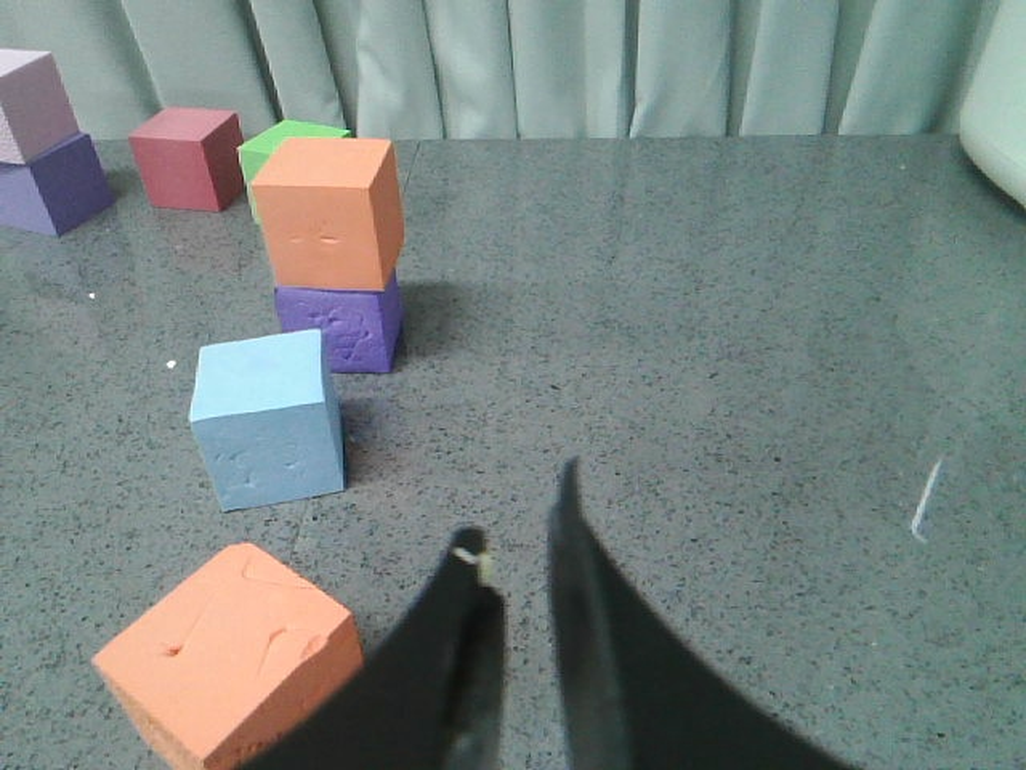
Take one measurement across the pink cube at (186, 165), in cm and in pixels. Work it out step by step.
Physical size ~ 8.0 cm
Endpoints: (186, 108), (186, 207)
Apparent size = 207 - 108 = 99 px
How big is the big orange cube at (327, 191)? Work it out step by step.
Physical size ~ 8.2 cm
Endpoints: (327, 138), (327, 287)
Apparent size = 287 - 138 = 149 px
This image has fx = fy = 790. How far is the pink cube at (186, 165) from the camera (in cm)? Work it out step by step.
Depth = focal length * physical size / apparent size = 790 * 8.0 / 99 = 63.8 cm
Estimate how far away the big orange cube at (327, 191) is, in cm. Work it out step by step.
Depth = focal length * physical size / apparent size = 790 * 8.2 / 149 = 43.5 cm
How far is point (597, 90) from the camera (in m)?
0.72
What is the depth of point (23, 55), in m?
0.57
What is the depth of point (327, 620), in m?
0.27
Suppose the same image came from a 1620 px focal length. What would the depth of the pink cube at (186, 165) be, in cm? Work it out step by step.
Depth = focal length * physical size / apparent size = 1620 * 8.0 / 99 = 130.9 cm
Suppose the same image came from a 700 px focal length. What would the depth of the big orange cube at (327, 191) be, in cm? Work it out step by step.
Depth = focal length * physical size / apparent size = 700 * 8.2 / 149 = 38.5 cm
